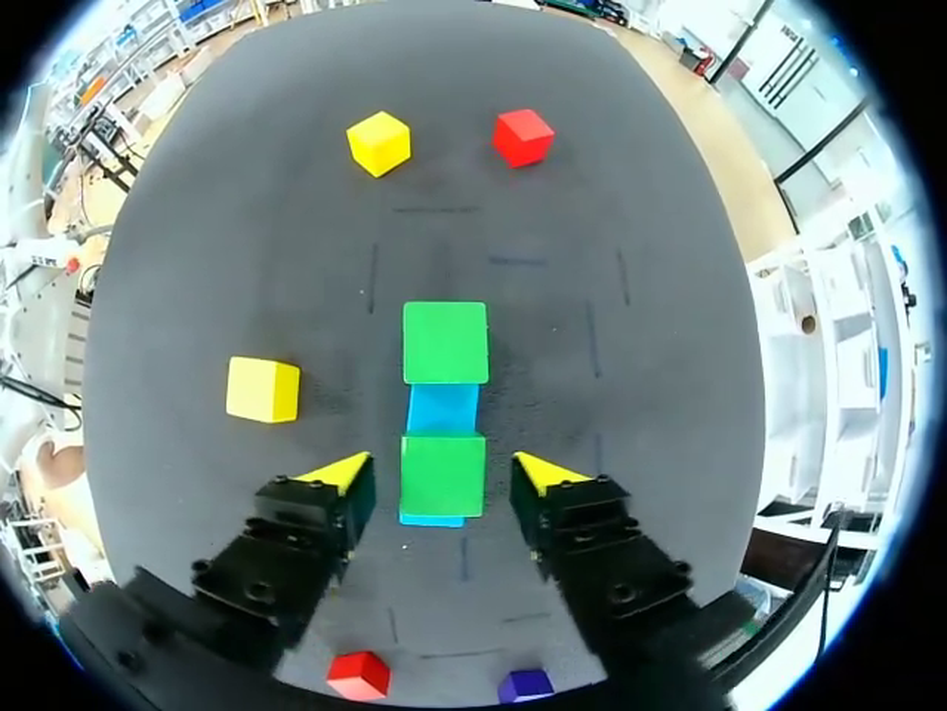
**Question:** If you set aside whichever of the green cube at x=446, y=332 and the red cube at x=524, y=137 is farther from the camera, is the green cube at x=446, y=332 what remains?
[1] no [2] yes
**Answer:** 2

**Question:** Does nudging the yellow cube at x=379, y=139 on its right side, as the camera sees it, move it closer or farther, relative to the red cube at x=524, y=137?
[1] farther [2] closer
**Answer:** 1

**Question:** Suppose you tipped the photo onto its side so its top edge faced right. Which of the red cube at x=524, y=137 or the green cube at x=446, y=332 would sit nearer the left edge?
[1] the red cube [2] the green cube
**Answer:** 2

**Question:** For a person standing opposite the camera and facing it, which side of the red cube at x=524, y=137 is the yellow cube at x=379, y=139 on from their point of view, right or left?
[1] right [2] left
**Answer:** 1

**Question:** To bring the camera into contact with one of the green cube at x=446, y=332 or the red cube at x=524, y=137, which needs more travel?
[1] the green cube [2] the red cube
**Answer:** 2

